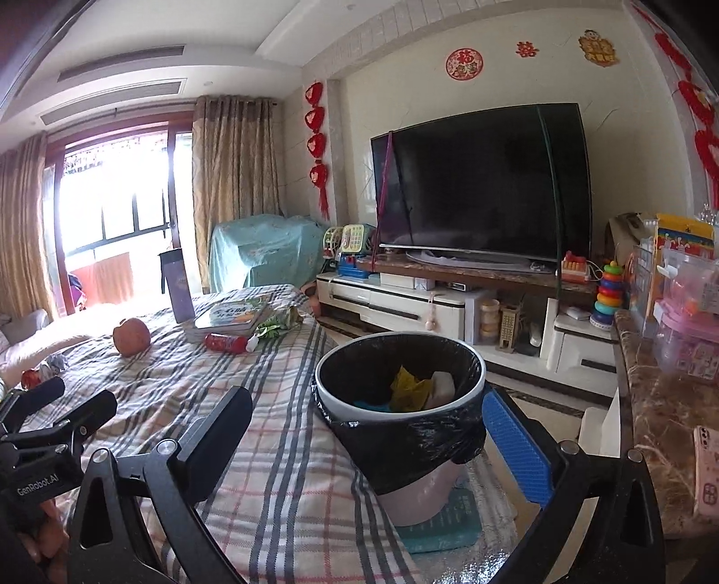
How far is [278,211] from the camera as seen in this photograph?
275.4 centimetres

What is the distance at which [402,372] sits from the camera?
16.01 inches

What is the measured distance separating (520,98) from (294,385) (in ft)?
5.111

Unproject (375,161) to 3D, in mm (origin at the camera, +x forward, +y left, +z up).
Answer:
(1524, -62, 896)

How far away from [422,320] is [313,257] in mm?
1018

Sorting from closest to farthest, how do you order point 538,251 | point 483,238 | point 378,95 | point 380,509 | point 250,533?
point 250,533 < point 380,509 < point 538,251 < point 483,238 < point 378,95

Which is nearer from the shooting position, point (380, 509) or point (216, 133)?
point (380, 509)

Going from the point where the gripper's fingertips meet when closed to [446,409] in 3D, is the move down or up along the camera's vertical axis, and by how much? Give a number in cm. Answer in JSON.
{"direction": "down", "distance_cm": 5.3}

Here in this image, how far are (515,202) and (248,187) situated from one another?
8.067ft

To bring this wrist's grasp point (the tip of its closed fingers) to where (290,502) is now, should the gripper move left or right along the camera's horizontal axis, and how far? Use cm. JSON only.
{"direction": "left", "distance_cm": 5.9}

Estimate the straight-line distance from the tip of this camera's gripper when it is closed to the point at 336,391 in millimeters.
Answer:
234

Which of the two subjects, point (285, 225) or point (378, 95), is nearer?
point (378, 95)

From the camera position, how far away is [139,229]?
2815 millimetres

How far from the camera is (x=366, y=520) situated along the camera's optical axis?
17.0cm

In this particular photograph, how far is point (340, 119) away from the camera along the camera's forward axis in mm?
1876

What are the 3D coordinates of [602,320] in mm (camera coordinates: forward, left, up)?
(707, -834, -42)

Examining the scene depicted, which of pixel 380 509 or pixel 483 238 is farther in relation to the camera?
pixel 483 238

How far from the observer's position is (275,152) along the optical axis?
255.1cm

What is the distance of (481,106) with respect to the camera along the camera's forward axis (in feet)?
3.582

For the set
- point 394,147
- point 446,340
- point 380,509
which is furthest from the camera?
point 394,147

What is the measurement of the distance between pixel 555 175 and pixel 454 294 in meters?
0.723

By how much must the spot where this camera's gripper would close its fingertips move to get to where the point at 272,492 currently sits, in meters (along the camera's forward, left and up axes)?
(0.051, 0.076, -0.113)

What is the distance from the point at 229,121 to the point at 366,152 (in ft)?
5.178

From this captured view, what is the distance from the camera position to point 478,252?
1247 millimetres

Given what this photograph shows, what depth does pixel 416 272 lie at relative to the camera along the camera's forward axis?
1321 mm

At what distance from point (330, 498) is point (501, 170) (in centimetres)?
129.3

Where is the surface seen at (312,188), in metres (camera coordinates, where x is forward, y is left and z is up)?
(2.203, 0.459, 1.042)
